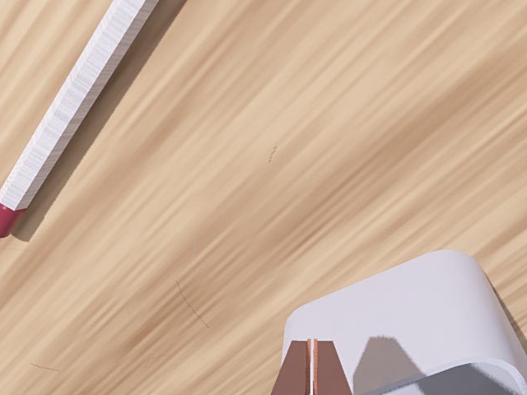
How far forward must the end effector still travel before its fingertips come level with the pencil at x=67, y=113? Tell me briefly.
About 0.049 m.

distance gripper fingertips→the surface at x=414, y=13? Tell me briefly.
Something like 0.098 m.

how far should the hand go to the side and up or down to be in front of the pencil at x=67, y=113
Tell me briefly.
Shift 0.072 m to the left and 0.052 m up.

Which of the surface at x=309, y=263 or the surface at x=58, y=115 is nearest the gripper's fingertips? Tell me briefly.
The surface at x=309, y=263 is closer.

